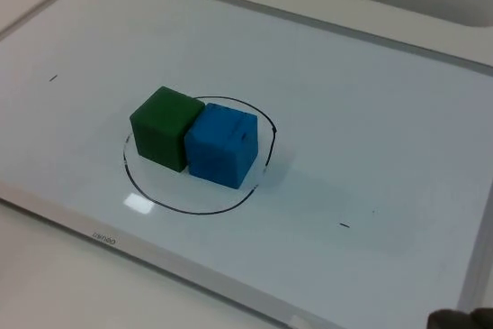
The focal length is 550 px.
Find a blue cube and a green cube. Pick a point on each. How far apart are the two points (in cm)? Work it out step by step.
Blue cube: pixel (224, 145), depth ≈ 46.2 cm
Green cube: pixel (165, 126), depth ≈ 47.7 cm
Offset across the image ≈ 5.5 cm
Depth offset = 47.7 - 46.2 = 1.5 cm
Distance = √(offset across the image² + depth offset²) = √(5.5² + 1.5²) = 5.7 cm
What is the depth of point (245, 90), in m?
0.59
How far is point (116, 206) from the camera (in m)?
0.48
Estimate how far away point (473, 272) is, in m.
0.45
